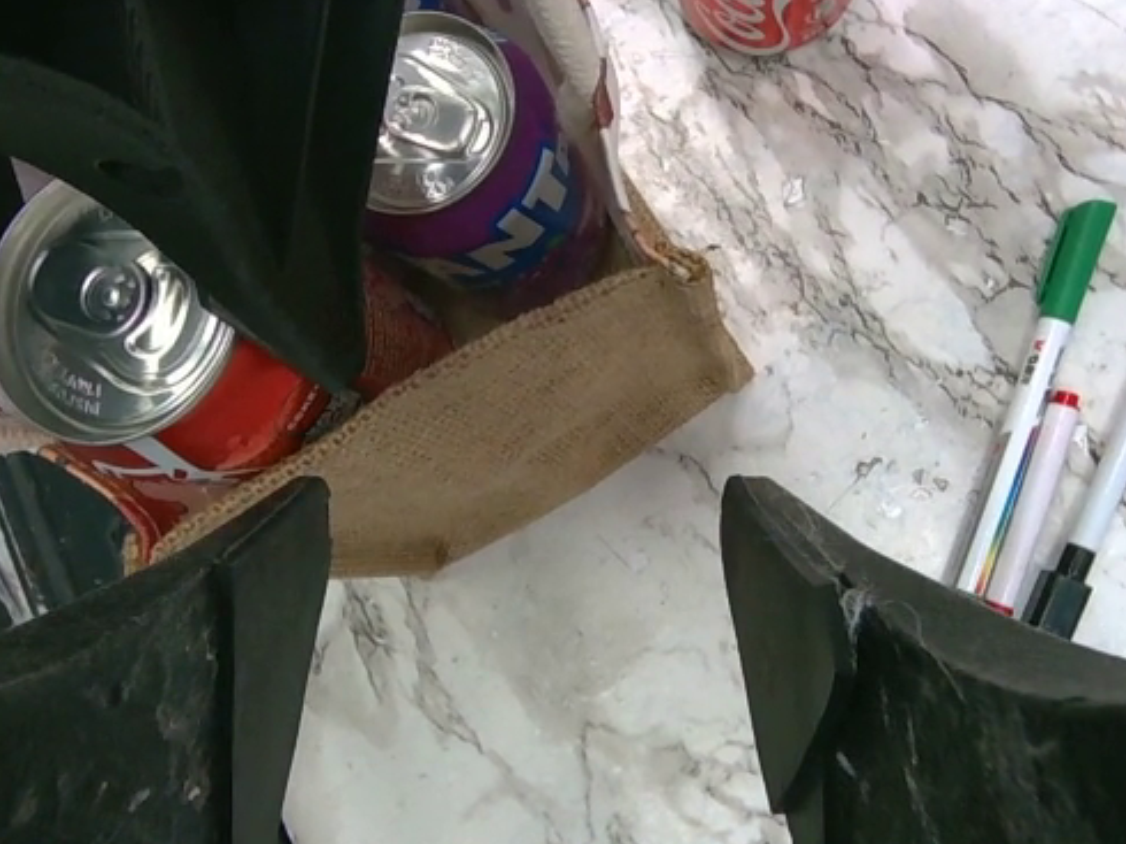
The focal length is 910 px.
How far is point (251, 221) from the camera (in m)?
0.136
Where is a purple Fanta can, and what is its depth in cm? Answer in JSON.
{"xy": [479, 198], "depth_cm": 22.6}
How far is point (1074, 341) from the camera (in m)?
0.295
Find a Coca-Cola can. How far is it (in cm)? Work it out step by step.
Position in the image: (166, 410)
Edges: (25, 204), (300, 445)
Size in pixels = sqrt((300 - 25)^2 + (445 - 204)^2) = 366 px
True size ≈ 6.8 cm
Depth = focal length * true size / size in pixels = 910 * 6.8 / 366 = 16.9 cm
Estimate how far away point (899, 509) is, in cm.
30.1
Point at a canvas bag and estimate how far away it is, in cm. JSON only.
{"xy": [550, 399], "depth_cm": 21.9}
